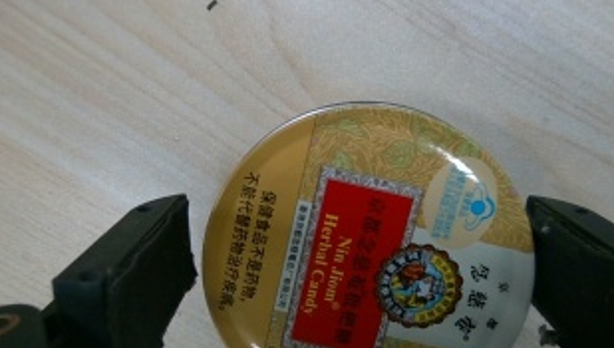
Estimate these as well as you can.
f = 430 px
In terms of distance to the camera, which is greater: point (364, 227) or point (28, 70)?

point (28, 70)

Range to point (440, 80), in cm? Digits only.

10.8

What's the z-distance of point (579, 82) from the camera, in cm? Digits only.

10.5

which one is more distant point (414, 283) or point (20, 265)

point (20, 265)

